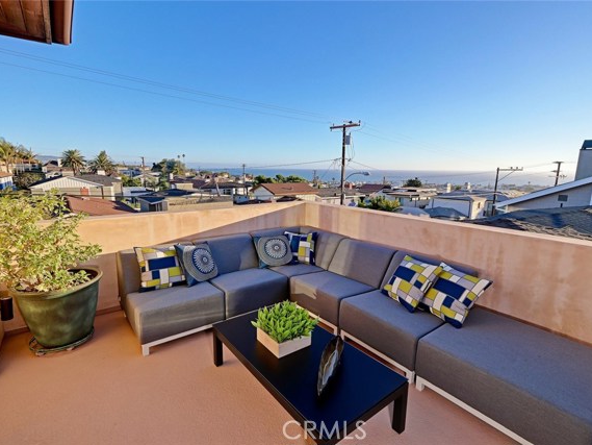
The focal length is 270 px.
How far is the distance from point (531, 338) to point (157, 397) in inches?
102

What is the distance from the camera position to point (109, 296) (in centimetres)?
296

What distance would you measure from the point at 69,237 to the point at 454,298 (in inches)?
133

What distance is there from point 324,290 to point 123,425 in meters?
1.75

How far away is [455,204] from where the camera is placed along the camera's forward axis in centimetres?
1920

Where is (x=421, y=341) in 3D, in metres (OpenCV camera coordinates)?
(0.86, 0.81, 1.84)

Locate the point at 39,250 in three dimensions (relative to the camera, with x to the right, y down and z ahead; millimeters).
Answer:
(-2019, 220, 2106)

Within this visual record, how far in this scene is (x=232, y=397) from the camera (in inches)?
72.3

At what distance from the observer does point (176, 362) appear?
220 centimetres

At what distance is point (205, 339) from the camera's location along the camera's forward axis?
2.52m

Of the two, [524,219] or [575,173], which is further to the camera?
[575,173]

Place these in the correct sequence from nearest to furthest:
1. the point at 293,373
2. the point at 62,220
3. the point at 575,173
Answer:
1. the point at 293,373
2. the point at 62,220
3. the point at 575,173

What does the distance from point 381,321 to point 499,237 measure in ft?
4.22

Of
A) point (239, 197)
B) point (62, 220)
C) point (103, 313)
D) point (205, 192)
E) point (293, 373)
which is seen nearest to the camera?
point (293, 373)

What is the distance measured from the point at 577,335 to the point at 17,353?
14.5 feet

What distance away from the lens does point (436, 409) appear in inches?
69.8

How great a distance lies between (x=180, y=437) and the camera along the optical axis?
1.53m

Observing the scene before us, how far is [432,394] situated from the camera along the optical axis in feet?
6.25

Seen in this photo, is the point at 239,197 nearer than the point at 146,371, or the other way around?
the point at 146,371

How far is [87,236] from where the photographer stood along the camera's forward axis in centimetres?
273

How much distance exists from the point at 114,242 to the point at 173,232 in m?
0.59

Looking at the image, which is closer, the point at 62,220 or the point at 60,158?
the point at 62,220

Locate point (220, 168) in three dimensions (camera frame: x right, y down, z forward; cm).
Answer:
(-2190, -1559, 7724)
